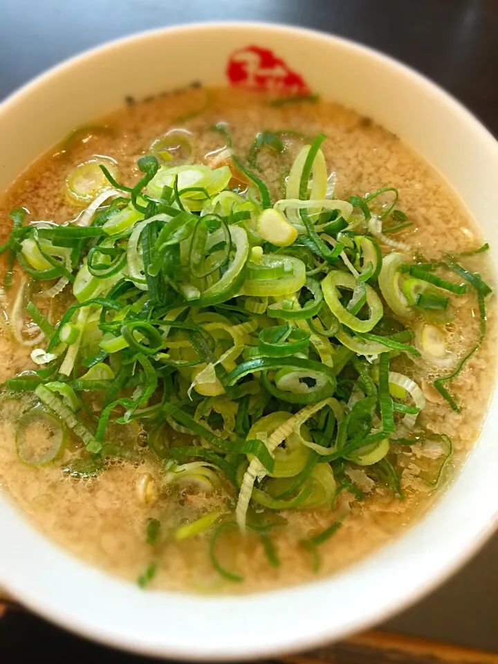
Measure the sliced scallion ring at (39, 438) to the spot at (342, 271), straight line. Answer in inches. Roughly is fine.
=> 5 in
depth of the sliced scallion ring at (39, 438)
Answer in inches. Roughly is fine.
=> 12 in
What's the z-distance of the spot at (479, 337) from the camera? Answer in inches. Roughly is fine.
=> 12 in
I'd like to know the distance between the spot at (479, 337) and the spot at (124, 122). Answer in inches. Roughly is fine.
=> 7 in
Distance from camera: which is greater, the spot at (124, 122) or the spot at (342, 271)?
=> The spot at (124, 122)
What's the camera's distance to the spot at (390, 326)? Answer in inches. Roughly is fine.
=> 12 in
